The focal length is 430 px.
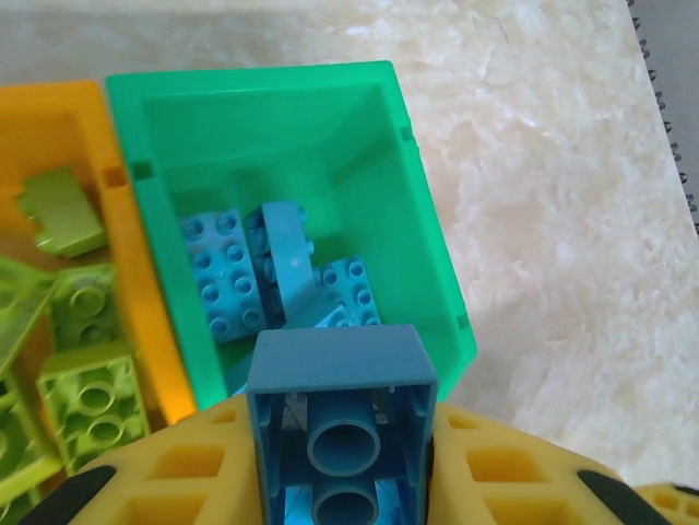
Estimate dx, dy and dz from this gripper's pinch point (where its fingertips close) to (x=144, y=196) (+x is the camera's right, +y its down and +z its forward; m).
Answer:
(-0.069, -0.058, 0.053)

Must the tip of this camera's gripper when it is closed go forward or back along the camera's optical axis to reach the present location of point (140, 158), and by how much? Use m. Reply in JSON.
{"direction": "forward", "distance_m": 0.054}

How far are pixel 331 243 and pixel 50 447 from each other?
0.535 feet

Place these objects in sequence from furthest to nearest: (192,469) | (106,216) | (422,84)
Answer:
(422,84) > (106,216) > (192,469)

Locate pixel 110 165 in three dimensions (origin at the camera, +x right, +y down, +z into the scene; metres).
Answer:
(-0.078, -0.034, 0.144)

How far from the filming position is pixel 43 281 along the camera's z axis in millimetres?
177

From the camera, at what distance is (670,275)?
1.295 feet

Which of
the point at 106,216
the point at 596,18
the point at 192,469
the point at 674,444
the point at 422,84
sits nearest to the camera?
the point at 192,469

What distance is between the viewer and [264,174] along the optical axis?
244 millimetres

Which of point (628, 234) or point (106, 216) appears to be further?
point (628, 234)

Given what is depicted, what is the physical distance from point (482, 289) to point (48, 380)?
255 mm

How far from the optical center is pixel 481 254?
306mm

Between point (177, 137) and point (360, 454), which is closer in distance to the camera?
point (360, 454)

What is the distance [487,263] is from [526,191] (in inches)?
2.82

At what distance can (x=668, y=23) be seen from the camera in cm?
44.2

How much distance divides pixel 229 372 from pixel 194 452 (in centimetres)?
12.6

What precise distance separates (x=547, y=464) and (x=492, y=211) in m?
0.269

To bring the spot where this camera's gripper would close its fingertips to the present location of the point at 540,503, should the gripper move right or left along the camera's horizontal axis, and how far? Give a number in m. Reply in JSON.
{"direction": "right", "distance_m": 0.026}

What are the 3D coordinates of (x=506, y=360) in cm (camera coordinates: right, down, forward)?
(11.7, 6.7, 30.4)

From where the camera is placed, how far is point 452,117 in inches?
12.18

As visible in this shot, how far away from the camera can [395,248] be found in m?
0.216

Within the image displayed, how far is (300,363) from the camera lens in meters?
0.076

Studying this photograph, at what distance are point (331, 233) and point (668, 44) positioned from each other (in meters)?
0.445

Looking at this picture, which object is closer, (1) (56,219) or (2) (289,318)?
(1) (56,219)

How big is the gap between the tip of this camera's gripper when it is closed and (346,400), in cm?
1.7

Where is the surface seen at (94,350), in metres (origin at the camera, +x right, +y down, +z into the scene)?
(-0.100, 0.034, 0.173)

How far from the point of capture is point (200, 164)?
229 mm
